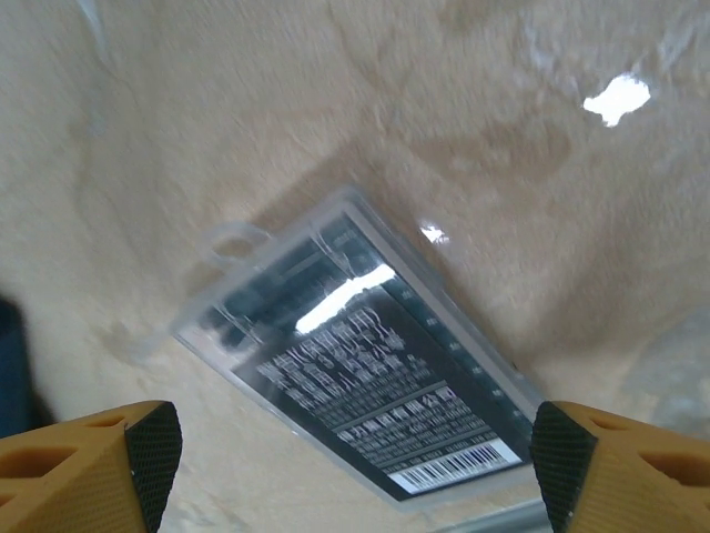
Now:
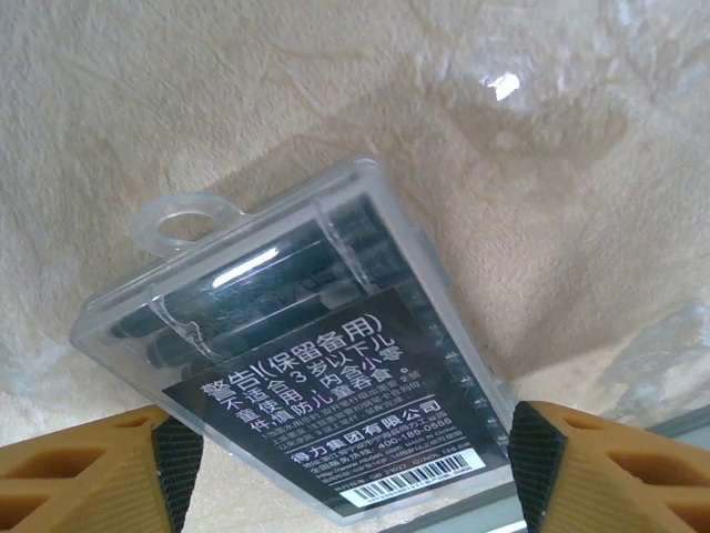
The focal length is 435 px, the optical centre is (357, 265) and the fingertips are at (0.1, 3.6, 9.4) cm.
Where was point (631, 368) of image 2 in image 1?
[656, 377]
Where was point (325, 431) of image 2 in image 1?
[359, 412]
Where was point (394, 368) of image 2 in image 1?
[401, 355]
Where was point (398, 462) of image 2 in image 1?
[432, 448]
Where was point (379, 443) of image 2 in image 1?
[410, 427]
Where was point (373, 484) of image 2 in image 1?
[415, 469]
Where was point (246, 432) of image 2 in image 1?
[297, 410]
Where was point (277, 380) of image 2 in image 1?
[310, 363]
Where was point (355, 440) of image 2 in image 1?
[387, 422]
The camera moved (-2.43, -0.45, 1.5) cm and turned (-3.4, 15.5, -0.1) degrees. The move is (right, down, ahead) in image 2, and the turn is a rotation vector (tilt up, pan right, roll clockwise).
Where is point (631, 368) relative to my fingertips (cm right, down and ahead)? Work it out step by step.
Same point in image 1: (656, 377)
Lens distortion: small
With the camera's turn undone = (656, 377) rotated by (3.4, -15.5, 0.1) degrees = (504, 338)
Shift in x = 504 - 631 = -127 px
Pixels from centre = 504 - 357 = 147 px
Depth = (focal length * move right - pixels from centre * move ahead) / shift = (435 * (-2.43) - 147 * 1.5) / (-127) = (-1057.05 - 220.5) / (-127) = -1277.55 / (-127) = 10.1 cm
Right of the camera = (x - centre x) * depth / focal length = (631 - 357) * 10.1 / 435 = 6.4 cm
Down from the camera = (y - centre y) * depth / focal length = (368 - 265) * 10.1 / 435 = 2.4 cm
From the fingertips = (right, down, depth) - fingertips = (6.4, 2.4, 10.1) - (0.1, 3.6, 9.4) = (6.3, -1.2, 0.7) cm
Between the fingers? no
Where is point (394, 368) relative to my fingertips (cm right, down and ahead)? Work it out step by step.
Same point in image 1: (401, 355)
Lens distortion: small
With the camera's turn undone = (401, 355) rotated by (3.4, -15.5, 0.1) degrees = (282, 329)
Shift in x = 282 - 394 = -112 px
Pixels from centre = 282 - 357 = -75 px
Depth = (focal length * move right - pixels from centre * move ahead) / shift = (435 * (-2.43) - (-75) * 1.5) / (-112) = (-1057.05 - (-112.5)) / (-112) = -944.55 / (-112) = 8.4 cm
Right of the camera = (x - centre x) * depth / focal length = (394 - 357) * 8.4 / 435 = 0.7 cm
Down from the camera = (y - centre y) * depth / focal length = (368 - 265) * 8.4 / 435 = 2.0 cm
From the fingertips = (right, down, depth) - fingertips = (0.7, 2.0, 8.4) - (0.1, 3.6, 9.4) = (0.6, -1.6, -1.0) cm
Between the fingers? maybe
